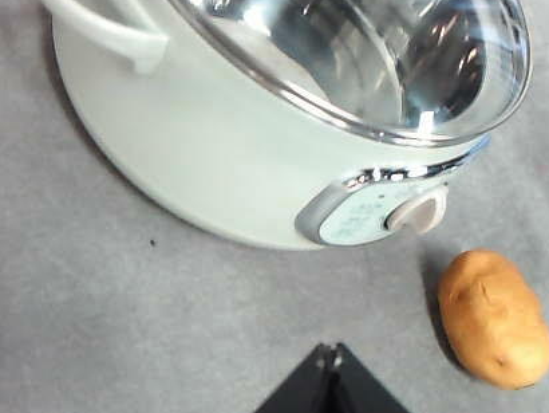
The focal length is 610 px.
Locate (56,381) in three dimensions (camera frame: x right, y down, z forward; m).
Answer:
(-0.101, 0.082, 0.293)

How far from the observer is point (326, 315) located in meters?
0.37

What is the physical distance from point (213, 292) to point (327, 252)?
0.09 meters

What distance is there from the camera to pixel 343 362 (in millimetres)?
116

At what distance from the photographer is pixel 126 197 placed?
35.4 centimetres

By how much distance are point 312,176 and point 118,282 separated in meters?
0.12

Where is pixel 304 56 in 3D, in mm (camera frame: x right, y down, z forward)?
(23, -112, 465)

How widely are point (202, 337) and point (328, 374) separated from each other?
0.756 feet

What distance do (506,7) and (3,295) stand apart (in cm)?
32.5

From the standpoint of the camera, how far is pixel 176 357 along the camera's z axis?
0.32m

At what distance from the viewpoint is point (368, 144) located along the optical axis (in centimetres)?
26.7

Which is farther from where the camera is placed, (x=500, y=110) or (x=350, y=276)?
(x=350, y=276)

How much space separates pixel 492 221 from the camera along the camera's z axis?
1.580 ft

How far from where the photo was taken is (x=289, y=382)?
0.353ft

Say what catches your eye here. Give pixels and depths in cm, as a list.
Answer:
- golden-brown potato (496,317): 36.8 cm
- sage-green pot (226,145): 27.9 cm

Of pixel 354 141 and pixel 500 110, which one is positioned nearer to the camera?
pixel 354 141

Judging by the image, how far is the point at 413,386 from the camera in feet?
1.23

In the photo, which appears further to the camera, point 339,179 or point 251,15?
point 251,15
